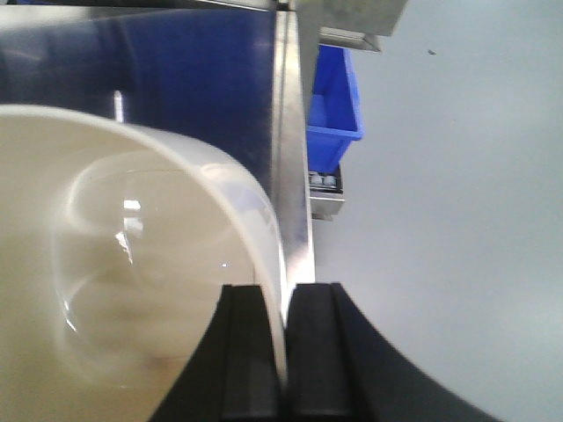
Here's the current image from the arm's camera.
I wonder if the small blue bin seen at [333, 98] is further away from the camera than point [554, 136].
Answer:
No.
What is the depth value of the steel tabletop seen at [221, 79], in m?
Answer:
0.529 meters.
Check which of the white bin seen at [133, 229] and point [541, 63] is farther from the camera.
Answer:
Point [541, 63].
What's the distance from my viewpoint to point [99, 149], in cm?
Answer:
15.0 centimeters.
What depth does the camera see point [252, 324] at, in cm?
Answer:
9.2 centimeters.
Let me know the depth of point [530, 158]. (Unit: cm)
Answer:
146.3 centimeters.
